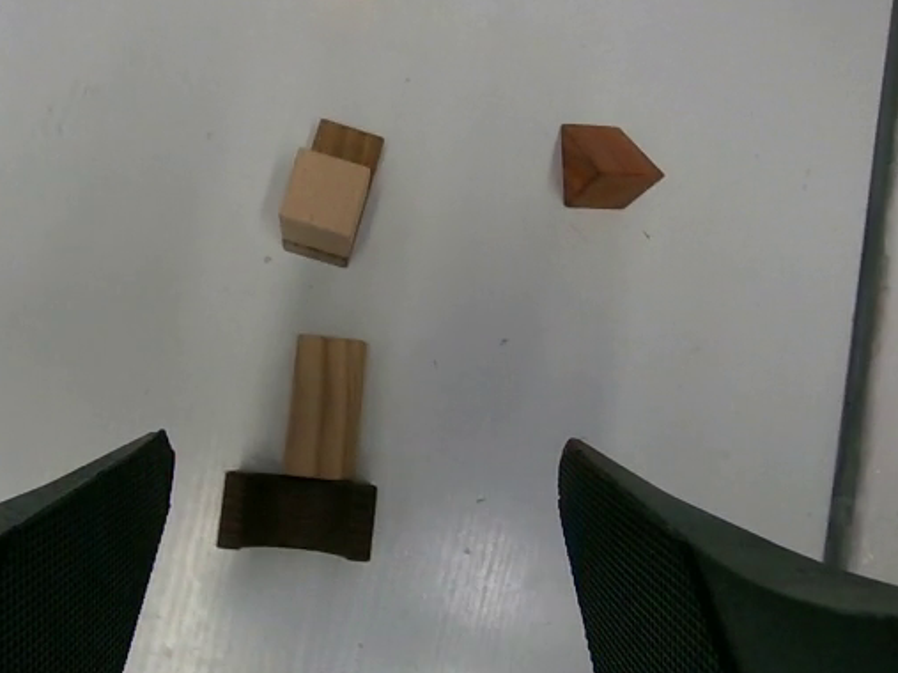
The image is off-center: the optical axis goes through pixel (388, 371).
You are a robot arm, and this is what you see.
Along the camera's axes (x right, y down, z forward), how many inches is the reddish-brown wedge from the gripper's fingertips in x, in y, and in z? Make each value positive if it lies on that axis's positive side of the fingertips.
[3.8, -4.1, 5.5]
